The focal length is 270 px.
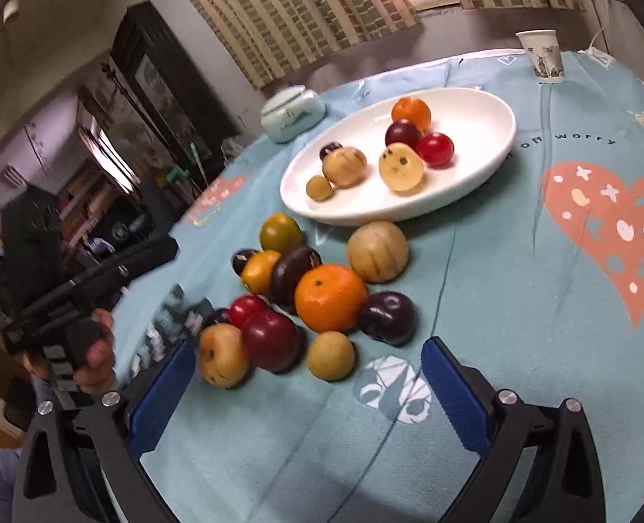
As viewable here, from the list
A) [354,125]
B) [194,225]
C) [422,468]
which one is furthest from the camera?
[194,225]

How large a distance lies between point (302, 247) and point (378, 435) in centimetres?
13.0

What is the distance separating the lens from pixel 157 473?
14.1 cm

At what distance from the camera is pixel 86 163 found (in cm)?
305.5

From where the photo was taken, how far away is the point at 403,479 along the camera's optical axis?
93 millimetres

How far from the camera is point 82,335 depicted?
0.140 metres

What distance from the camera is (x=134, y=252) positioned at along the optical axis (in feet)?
0.451

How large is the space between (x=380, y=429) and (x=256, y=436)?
0.079 metres

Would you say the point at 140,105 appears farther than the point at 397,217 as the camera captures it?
Yes

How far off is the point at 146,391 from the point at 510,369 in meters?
0.153

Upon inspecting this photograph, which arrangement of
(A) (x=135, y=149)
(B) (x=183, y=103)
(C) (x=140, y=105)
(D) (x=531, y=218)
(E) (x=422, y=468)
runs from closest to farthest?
(E) (x=422, y=468), (D) (x=531, y=218), (B) (x=183, y=103), (C) (x=140, y=105), (A) (x=135, y=149)

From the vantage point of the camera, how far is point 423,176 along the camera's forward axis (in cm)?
22.1

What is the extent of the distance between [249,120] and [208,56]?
0.508m

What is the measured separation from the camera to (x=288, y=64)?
100.0 cm

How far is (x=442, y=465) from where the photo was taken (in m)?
0.089

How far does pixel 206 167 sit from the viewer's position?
1629mm

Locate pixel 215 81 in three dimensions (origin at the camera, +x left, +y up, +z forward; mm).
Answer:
(635, 1103, 1309)

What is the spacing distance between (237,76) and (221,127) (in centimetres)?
36.4

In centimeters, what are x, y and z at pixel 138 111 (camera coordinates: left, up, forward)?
(137.2, 114.0, 148.0)

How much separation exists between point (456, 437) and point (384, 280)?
0.350 ft

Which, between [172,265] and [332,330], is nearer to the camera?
[332,330]

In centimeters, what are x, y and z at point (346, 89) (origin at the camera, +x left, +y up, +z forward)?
(-6.8, 44.0, 59.6)
